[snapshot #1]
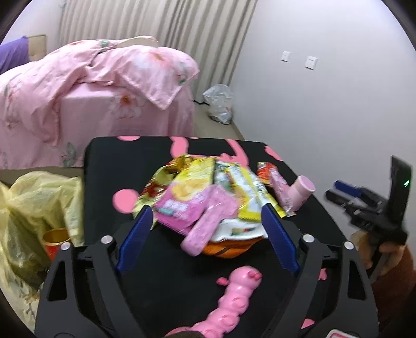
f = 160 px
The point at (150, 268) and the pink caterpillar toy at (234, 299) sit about 3.9 in from each other.
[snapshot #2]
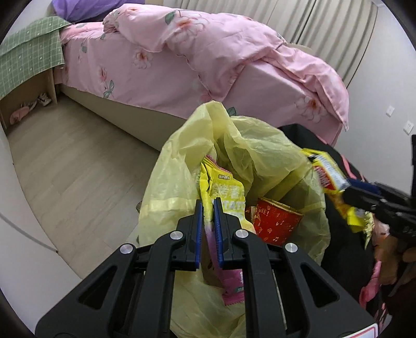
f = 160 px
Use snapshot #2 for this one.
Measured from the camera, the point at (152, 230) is 3.6 in away.
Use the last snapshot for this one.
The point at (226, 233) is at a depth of 3.2 in.
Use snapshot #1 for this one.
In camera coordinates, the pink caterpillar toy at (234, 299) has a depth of 4.9 in.
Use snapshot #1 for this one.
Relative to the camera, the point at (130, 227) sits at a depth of 3.2 in.
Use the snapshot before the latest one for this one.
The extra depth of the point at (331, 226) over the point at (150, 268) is 6.4 in.
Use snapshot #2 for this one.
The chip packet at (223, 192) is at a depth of 5.6 in.
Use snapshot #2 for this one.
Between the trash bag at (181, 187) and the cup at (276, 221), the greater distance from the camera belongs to the cup.
